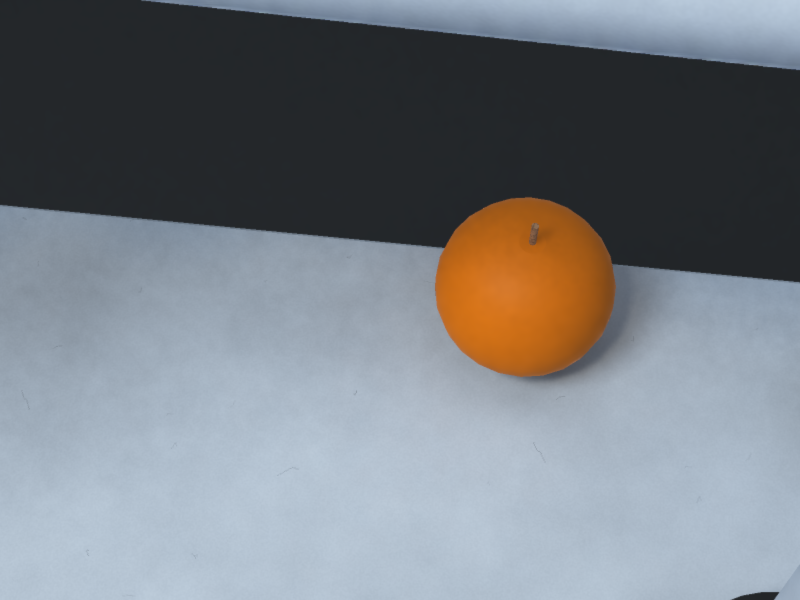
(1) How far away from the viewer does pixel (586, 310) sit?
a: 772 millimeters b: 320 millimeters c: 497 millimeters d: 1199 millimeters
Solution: c
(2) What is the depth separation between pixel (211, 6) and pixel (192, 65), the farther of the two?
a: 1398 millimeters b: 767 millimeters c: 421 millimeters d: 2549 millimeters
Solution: a
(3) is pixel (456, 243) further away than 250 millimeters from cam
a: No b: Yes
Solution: b
